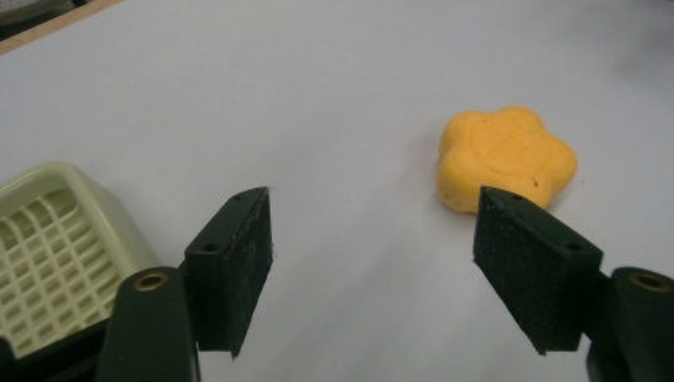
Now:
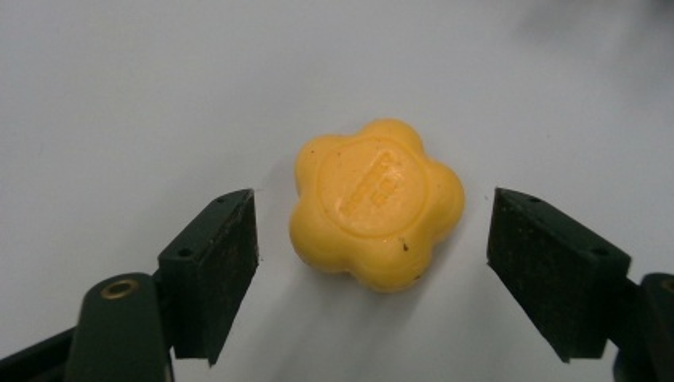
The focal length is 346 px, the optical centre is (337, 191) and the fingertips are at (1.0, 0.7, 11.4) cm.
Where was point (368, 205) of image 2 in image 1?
[507, 155]
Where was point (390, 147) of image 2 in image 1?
[522, 122]
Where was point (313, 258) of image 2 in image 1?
[460, 187]
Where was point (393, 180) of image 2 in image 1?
[525, 142]
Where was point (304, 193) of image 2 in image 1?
[457, 143]
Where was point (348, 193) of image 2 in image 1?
[493, 146]
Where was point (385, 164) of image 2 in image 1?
[519, 132]
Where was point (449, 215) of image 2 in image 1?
[565, 173]
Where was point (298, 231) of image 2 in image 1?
[453, 165]
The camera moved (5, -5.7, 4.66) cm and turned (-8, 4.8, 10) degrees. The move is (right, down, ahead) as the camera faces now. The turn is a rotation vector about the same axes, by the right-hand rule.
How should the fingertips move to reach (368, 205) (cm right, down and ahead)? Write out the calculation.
Match in image 1: (507, 155)
Lens distortion: small
Without the rotation = (507, 155) rotated by (8, -4.8, -10) degrees = (464, 81)
Shift in y = 81 − 205 = -124 px
Pixels from centre = 81 − 191 = -110 px
Depth = (focal length × move down − pixels from centre × move ahead) ÷ shift = (346 × (-5.7) − (-110) × 4.66) ÷ (-124) = (-1972.2 − (-512.6)) ÷ (-124) = -1459.6 ÷ (-124) = 11.8 cm
Right of the camera = (x − centre x) × depth ÷ focal length = (368 − 337) × 11.8 ÷ 346 = 1.1 cm
Down from the camera = (y − centre y) × depth ÷ focal length = (205 − 191) × 11.8 ÷ 346 = 0.5 cm
From the fingertips = (right, down, depth) − fingertips = (1.1, 0.5, 11.8) − (1.0, 0.7, 11.4) = (0.1, -0.2, 0.4) cm
Between the fingers? maybe
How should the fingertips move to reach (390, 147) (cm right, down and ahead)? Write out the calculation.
Match in image 1: (522, 122)
Lens distortion: small
Without the rotation = (522, 122) rotated by (8, -4.8, -10) degrees = (475, 45)
Shift in y = 45 − 147 = -102 px
Pixels from centre = 45 − 191 = -146 px
Depth = (focal length × move down − pixels from centre × move ahead) ÷ shift = (346 × (-5.7) − (-146) × 4.66) ÷ (-102) = (-1972.2 − (-680.36)) ÷ (-102) = -1291.84 ÷ (-102) = 12.7 cm
Right of the camera = (x − centre x) × depth ÷ focal length = (390 − 337) × 12.7 ÷ 346 = 1.9 cm
Down from the camera = (y − centre y) × depth ÷ focal length = (147 − 191) × 12.7 ÷ 346 = -1.6 cm
From the fingertips = (right, down, depth) − fingertips = (1.9, -1.6, 12.7) − (1.0, 0.7, 11.4) = (0.9, -2.3, 1.3) cm
Between the fingers? no
